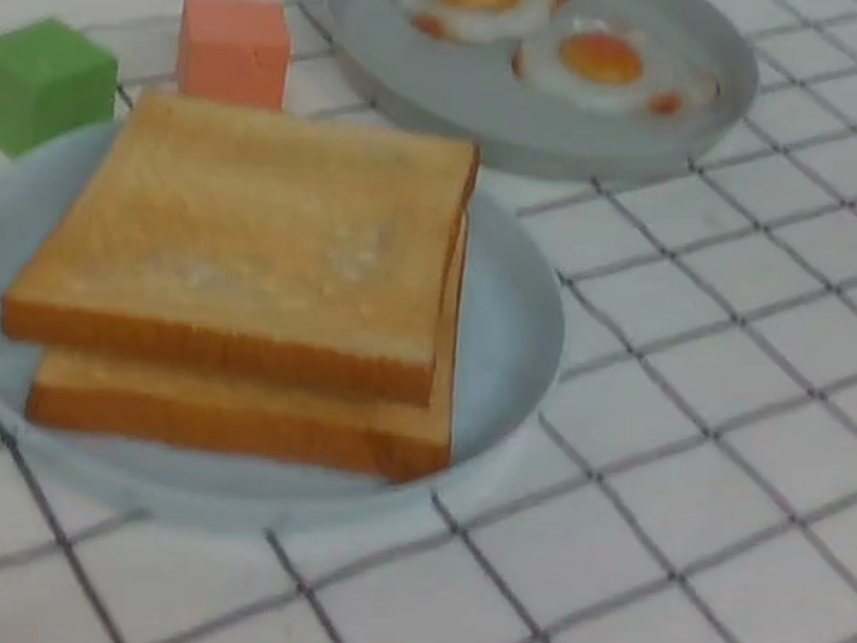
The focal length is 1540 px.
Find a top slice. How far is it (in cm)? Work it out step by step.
Position in the image: (240, 254)
Endpoints: (69, 212), (447, 275)
Span in the image = √((447 − 69)² + (275 − 212)²) = 383 px
Real span ≈ 11.1 cm
Depth = focal length × real span ÷ span in the image = 1540 × 11.1 ÷ 383 = 44.6 cm
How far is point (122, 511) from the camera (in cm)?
40.9
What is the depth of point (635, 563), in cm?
44.0
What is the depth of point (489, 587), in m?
0.418
